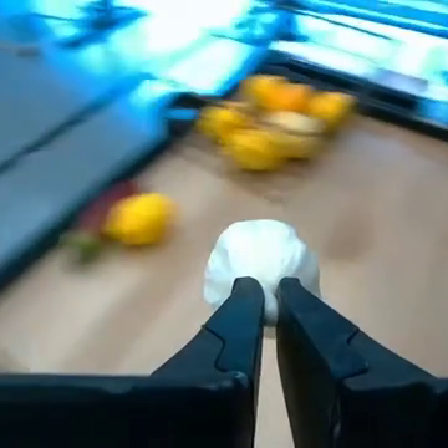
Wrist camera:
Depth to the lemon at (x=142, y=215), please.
It's roughly 41.5 centimetres from the lens.

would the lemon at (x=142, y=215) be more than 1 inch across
yes

